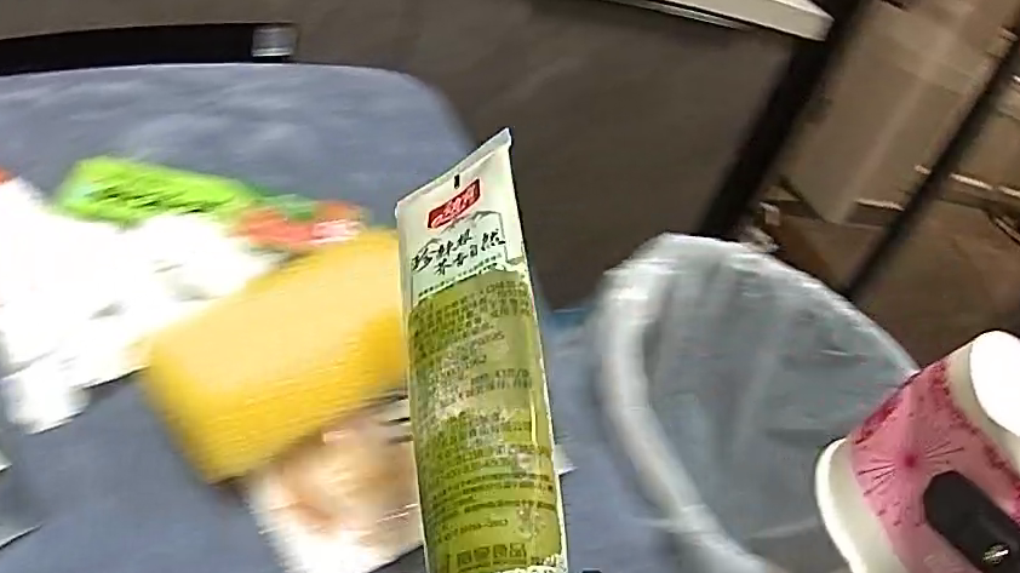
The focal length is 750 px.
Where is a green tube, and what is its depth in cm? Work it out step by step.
Pixel: (485, 389)
Endpoints: (416, 463), (557, 446)
Span in the image = √((557 − 416)² + (463 − 446)²) = 142 px
Real span ≈ 2.4 cm
Depth = focal length × real span / span in the image = 750 × 2.4 / 142 = 12.7 cm
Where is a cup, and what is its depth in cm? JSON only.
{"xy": [904, 493], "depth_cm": 21.2}
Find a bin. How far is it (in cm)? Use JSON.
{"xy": [739, 389], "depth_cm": 50.6}
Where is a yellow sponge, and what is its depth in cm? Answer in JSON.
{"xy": [279, 365], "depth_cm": 25.0}
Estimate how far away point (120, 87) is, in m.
0.42
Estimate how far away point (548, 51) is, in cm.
77.3
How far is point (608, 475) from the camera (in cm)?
32.1
